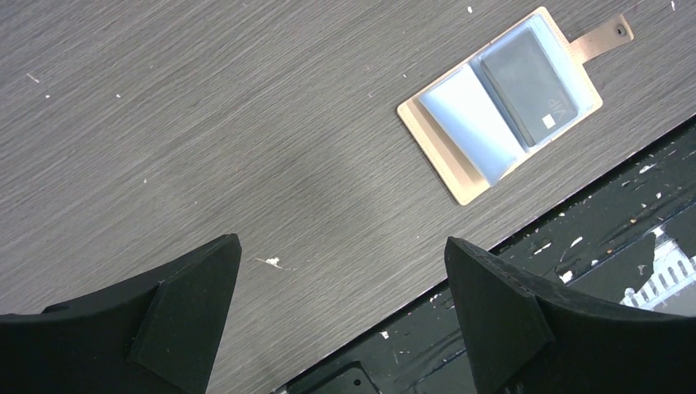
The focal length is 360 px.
How far should I advance the hand so its fingertips are level with the dark credit card @ x=528, y=85? Give it in mm.
Around 184mm.
How much left-right adjustment before the fingers are lined up with the dark credit card @ x=528, y=85? Give it in mm.
158mm right.
